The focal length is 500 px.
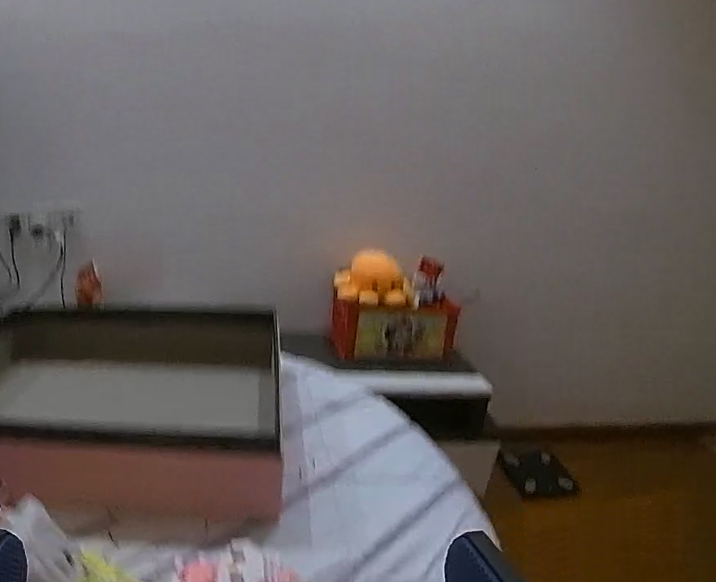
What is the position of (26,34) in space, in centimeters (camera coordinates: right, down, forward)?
(-86.1, -80.4, 108.5)

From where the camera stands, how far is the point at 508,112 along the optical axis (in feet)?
4.818

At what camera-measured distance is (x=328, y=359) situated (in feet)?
4.308

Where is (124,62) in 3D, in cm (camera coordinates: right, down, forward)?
(-58.7, -66.5, 118.7)

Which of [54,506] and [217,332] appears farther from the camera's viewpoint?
[217,332]

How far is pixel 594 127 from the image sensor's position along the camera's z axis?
1544 millimetres

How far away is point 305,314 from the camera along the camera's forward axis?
148.6 centimetres

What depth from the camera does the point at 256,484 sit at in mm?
256

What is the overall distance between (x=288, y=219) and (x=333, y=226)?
0.128m

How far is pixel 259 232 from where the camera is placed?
1397mm

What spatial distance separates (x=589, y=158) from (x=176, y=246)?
1.371 meters

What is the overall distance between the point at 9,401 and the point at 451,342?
1.166 metres

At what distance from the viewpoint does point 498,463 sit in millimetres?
1618

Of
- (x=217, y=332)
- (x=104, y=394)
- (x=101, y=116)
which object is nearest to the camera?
(x=104, y=394)

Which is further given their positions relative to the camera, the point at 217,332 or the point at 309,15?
the point at 309,15

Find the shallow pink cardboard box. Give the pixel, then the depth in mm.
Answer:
(88, 463), 237 mm

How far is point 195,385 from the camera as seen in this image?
414 mm

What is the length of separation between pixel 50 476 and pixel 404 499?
0.715 feet
